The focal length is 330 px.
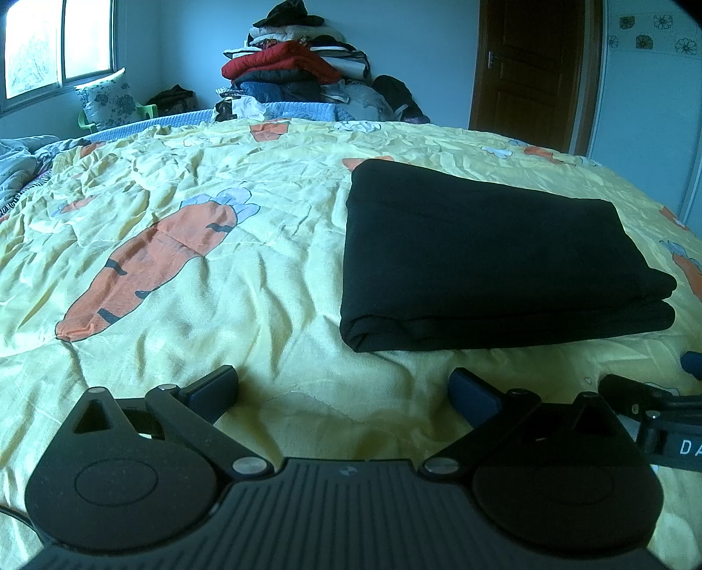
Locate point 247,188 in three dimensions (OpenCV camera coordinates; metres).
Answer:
(-0.107, -0.113, 0.328)

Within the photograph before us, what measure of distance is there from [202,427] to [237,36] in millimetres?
2866

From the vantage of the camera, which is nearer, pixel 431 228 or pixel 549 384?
pixel 549 384

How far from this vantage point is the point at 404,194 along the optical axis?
24.7cm

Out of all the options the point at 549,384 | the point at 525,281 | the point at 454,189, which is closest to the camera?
the point at 549,384

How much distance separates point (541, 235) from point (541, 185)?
0.253 m

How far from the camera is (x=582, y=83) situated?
5.000 ft

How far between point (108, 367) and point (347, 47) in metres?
2.307

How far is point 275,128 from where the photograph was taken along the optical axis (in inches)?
24.19

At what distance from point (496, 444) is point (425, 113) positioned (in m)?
2.572

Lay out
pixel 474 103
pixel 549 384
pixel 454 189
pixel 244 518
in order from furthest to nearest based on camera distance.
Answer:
pixel 474 103 → pixel 454 189 → pixel 549 384 → pixel 244 518

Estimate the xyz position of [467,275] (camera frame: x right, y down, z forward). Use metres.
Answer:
(0.065, -0.010, 0.169)

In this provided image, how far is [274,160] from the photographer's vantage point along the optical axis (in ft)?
1.369

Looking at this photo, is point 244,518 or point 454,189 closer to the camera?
point 244,518

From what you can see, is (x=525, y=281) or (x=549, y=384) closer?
(x=549, y=384)

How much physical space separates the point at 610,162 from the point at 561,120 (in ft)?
4.169

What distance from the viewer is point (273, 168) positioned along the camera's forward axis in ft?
1.268

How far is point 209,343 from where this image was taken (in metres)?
0.162

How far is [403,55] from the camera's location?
1.902 metres

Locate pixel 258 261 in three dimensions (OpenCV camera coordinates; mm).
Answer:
(-62, -22, 221)

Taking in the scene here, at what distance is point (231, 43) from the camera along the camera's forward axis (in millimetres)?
1916

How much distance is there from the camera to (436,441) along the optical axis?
12.1 centimetres

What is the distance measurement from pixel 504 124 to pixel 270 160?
7.664ft
